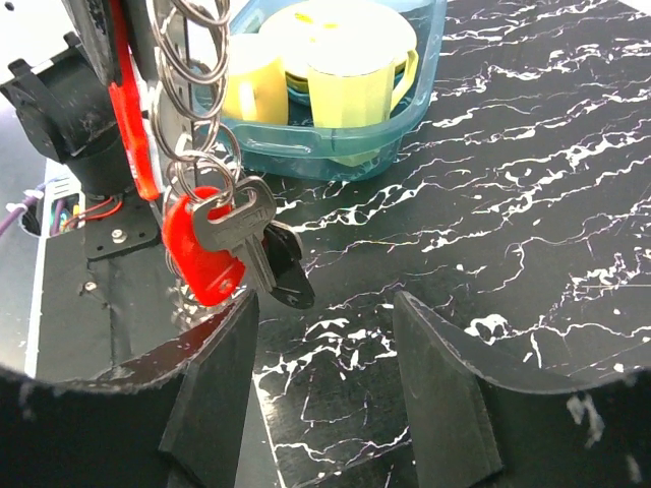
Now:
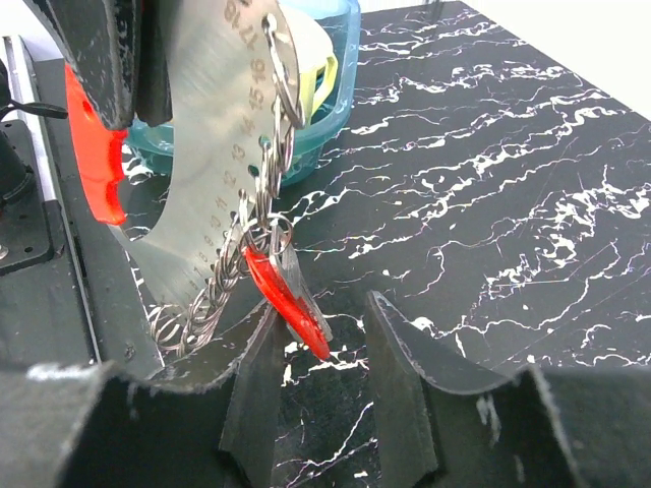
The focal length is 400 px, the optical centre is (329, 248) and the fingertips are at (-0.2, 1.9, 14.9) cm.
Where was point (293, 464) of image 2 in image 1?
[354, 442]
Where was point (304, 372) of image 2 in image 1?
[371, 359]
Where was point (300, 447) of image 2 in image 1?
[362, 429]
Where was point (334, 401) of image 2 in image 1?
[398, 388]
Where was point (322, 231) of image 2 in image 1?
[397, 224]
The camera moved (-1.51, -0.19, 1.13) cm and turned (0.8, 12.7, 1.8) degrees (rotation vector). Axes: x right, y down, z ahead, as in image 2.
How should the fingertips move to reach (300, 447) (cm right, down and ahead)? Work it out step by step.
Same point in image 1: (362, 429)
Lens distortion: small
Corrected for the turn = (362, 429) rotated by (-0.8, -12.7, -1.8) degrees = (279, 437)
Parallax in x = 279 − 300 = -21 px
Pixels from centre = 279 − 329 = -50 px
Depth = (focal length × move right − pixels from centre × move ahead) / parallax = (400 × (-1.51) − (-50) × 1.13) / (-21) = (-604 − (-56.5)) / (-21) = -547.5 / (-21) = 26.1 cm
Right of the camera = (x − centre x) × depth / focal length = (300 − 329) × 26.1 / 400 = -1.9 cm
Down from the camera = (y − centre y) × depth / focal length = (447 − 248) × 26.1 / 400 = 13.0 cm
From the fingertips = (right, down, depth) − fingertips = (-1.9, 13.0, 26.1) − (-0.2, 1.9, 14.9) = (-1.7, 11.1, 11.2) cm
Is that point where the fingertips would close? no
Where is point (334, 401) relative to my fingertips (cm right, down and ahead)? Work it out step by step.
Same point in image 1: (398, 388)
Lens distortion: small
Corrected for the turn = (398, 388) rotated by (-0.8, -12.7, -1.8) degrees = (313, 391)
Parallax in x = 313 − 334 = -21 px
Pixels from centre = 313 − 329 = -16 px
Depth = (focal length × move right − pixels from centre × move ahead) / parallax = (400 × (-1.51) − (-16) × 1.13) / (-21) = (-604 − (-18.08)) / (-21) = -585.92 / (-21) = 27.9 cm
Right of the camera = (x − centre x) × depth / focal length = (334 − 329) × 27.9 / 400 = 0.3 cm
Down from the camera = (y − centre y) × depth / focal length = (401 − 248) × 27.9 / 400 = 10.7 cm
From the fingertips = (right, down, depth) − fingertips = (0.3, 10.7, 27.9) − (-0.2, 1.9, 14.9) = (0.5, 8.8, 13.0) cm
Is that point where the fingertips would close? no
